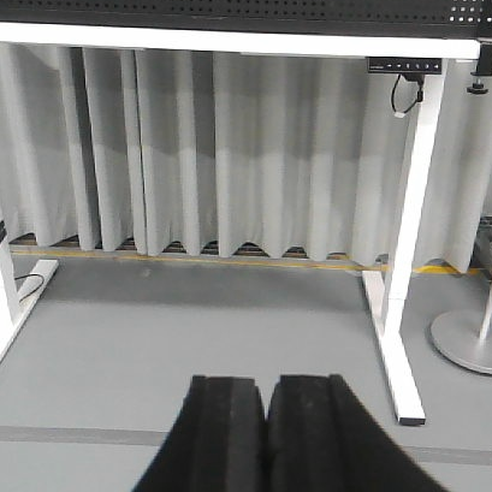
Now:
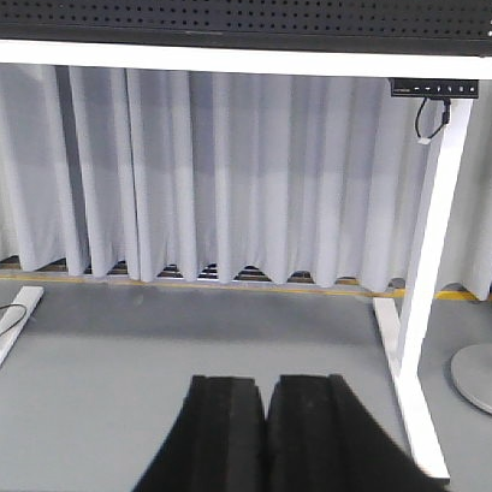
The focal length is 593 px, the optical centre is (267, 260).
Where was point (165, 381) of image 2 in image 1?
[171, 341]
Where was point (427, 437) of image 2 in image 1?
[407, 385]
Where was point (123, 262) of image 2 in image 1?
[131, 239]
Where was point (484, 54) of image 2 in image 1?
[446, 37]
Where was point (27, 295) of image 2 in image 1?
[43, 267]
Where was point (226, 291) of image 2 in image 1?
[227, 265]
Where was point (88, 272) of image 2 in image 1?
[99, 247]
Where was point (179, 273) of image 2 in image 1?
[183, 249]
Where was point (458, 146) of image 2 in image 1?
[432, 123]
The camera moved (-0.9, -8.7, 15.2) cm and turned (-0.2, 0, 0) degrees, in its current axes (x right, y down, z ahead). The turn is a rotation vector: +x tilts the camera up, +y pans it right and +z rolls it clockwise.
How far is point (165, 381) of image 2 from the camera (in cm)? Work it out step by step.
In image 1: (171, 341)
Lens distortion: small
Without the rotation = (171, 341) rotated by (0.2, 0, 0) degrees = (171, 339)
Shift in y = 339 - 381 = -42 px
Pixels from centre = 339 - 260 = 79 px
Depth = (focal length * move down - pixels from centre * move ahead) / shift = (593 * (-8.7) - 79 * 15.2) / (-42) = (-5159.1 - 1200.8) / (-42) = -6359.9 / (-42) = 151.4 cm
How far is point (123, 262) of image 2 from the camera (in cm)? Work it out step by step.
In image 1: (131, 239)
Lens distortion: small
Without the rotation = (131, 239) rotated by (0.2, 0, 0) degrees = (131, 237)
Shift in y = 237 - 262 = -25 px
Pixels from centre = 237 - 260 = -23 px
Depth = (focal length * move down - pixels from centre * move ahead) / shift = (593 * (-8.7) - (-23) * 15.2) / (-25) = (-5159.1 - (-349.6)) / (-25) = -4809.5 / (-25) = 192.4 cm
